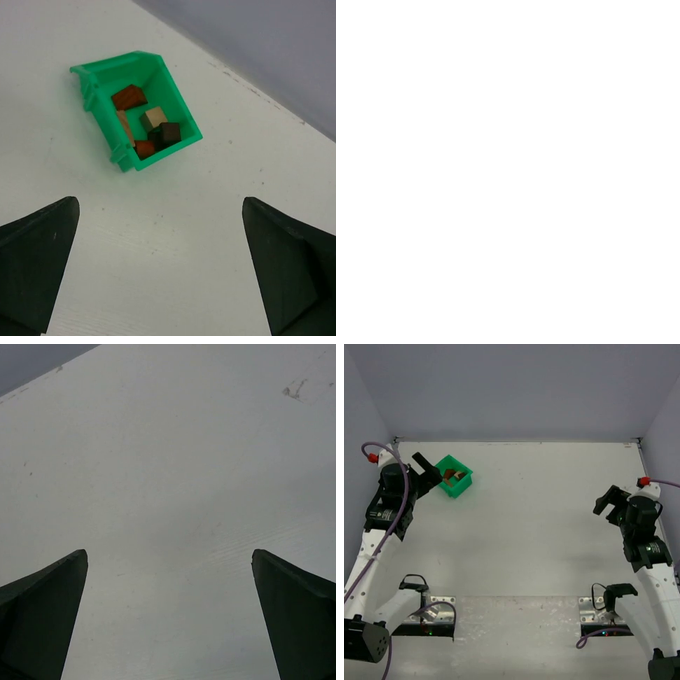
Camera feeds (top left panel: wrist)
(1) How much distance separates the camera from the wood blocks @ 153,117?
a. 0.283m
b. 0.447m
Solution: b
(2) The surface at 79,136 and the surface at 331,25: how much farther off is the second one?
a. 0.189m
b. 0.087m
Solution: b
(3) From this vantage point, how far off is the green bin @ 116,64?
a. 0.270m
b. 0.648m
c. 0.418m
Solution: c
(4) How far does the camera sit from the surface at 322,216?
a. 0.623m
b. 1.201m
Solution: a
